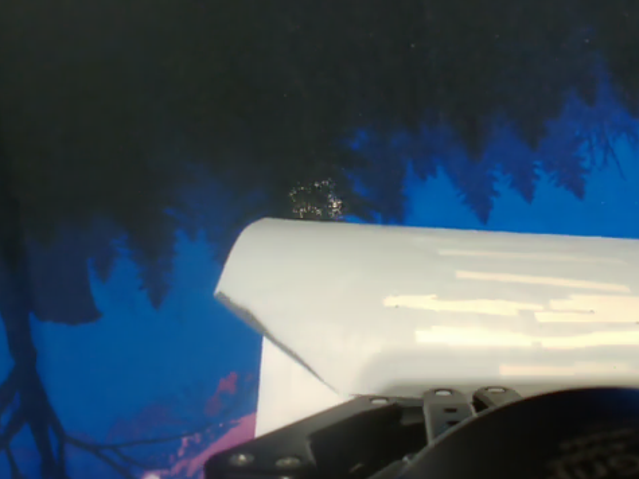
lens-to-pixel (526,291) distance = 10.2 in
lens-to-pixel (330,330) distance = 10.2 in
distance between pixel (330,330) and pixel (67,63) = 7.9 in
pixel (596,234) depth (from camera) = 11.7 in
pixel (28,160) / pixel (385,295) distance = 7.8 in
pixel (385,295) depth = 10.3 in
